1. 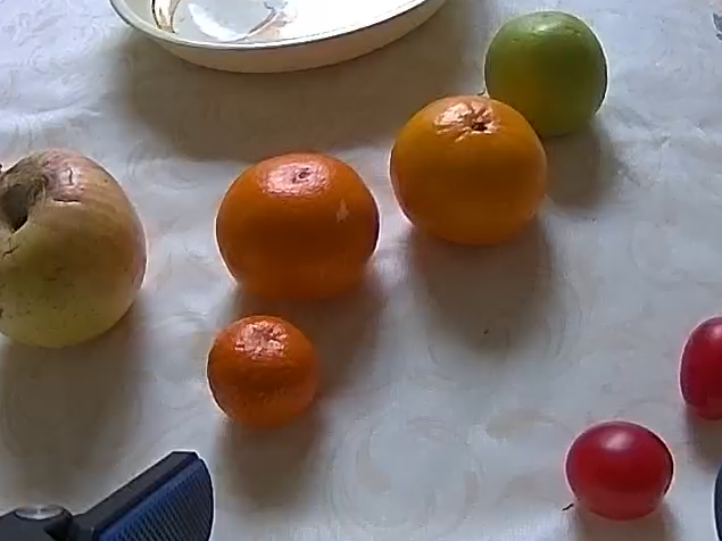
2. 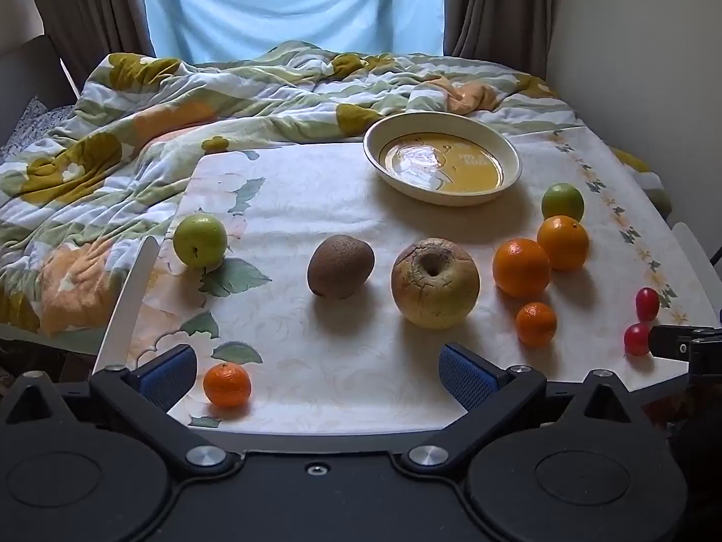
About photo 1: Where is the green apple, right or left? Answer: right
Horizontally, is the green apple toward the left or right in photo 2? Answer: left
